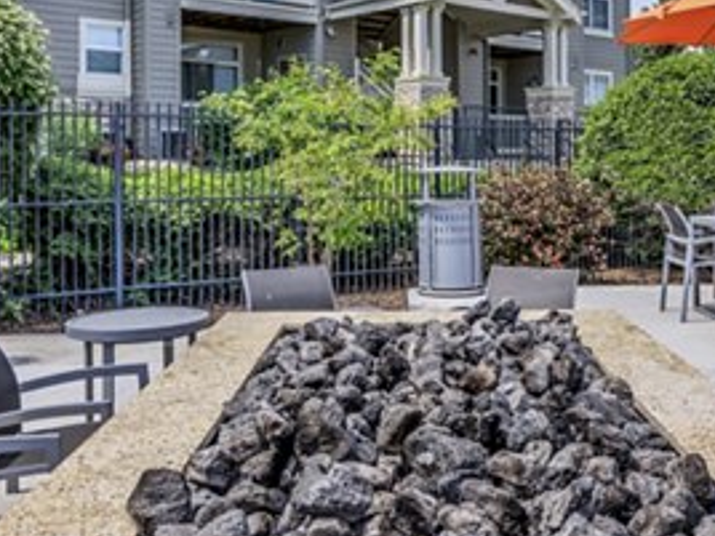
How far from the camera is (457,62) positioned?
19017mm

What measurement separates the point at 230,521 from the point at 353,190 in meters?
7.26

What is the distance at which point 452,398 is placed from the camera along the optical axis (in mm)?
2709

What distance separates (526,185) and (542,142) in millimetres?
1698

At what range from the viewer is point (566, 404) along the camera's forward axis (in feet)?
8.83

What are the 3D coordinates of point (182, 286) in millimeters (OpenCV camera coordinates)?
(-1748, 167, 8886)

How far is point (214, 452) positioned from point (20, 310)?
6258mm

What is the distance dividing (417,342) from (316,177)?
18.1 feet

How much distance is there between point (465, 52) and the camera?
18894mm

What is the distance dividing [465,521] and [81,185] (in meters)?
7.29

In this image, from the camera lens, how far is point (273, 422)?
239cm

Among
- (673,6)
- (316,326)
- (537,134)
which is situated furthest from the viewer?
(537,134)

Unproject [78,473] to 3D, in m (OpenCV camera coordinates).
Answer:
(-0.67, 0.49, 2.20)

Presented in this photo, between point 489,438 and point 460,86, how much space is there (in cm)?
1722

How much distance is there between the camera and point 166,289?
8822 millimetres

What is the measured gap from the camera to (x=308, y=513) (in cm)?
195

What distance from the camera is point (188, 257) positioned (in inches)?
354

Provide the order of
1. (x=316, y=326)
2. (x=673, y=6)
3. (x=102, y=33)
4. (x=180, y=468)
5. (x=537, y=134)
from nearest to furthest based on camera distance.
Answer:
1. (x=180, y=468)
2. (x=316, y=326)
3. (x=673, y=6)
4. (x=537, y=134)
5. (x=102, y=33)

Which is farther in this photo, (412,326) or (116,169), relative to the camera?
(116,169)

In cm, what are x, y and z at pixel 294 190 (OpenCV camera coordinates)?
(-65, -82, 908)

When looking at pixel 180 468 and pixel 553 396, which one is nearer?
pixel 180 468

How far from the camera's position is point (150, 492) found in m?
1.99
